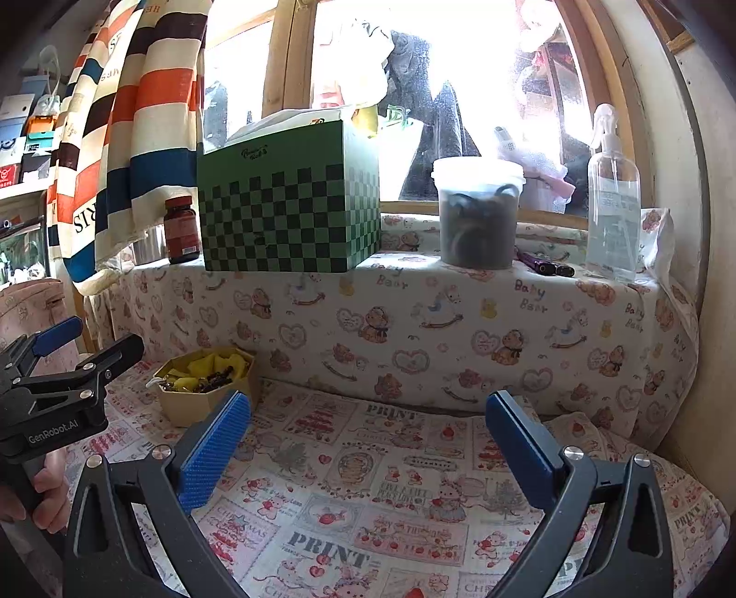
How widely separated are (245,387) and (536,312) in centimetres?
28.7

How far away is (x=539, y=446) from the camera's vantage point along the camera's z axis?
0.216 feet

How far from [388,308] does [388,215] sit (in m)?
0.149

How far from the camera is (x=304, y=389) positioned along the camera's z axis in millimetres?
319

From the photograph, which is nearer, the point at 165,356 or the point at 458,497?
the point at 458,497

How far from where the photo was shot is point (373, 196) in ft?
0.996

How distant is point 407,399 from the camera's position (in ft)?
0.960

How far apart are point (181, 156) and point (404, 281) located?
378 millimetres

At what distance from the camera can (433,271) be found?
0.245m

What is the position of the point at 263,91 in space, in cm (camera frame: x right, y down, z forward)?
(-19.0, -40.0, 37.5)

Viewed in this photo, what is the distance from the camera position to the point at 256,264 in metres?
0.261

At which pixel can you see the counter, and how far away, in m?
(414, 483), 0.185 m

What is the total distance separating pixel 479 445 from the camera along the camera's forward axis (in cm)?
22.3

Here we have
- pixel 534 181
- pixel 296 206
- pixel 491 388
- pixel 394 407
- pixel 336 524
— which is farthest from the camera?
pixel 534 181

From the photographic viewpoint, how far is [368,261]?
0.926 ft

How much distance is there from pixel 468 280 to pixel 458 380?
0.102m

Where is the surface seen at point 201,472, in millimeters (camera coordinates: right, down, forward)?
(-51, 49, 65)

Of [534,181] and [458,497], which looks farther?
[534,181]

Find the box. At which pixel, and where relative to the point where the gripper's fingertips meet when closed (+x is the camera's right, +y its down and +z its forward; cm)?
(203, 400), offset (-15.4, 4.7, 9.1)
